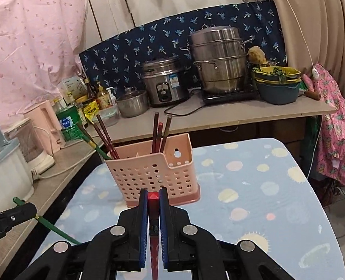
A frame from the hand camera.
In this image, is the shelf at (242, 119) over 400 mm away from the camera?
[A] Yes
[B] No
A

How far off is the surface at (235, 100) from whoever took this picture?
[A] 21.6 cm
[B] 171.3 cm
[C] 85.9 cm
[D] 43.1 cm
C

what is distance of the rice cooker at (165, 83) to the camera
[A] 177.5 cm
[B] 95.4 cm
B

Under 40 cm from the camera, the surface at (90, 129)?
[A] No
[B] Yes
A

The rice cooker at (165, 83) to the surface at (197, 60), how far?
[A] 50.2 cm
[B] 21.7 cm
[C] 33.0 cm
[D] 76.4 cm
B

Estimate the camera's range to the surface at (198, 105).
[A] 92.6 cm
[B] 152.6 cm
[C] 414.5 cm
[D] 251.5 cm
A

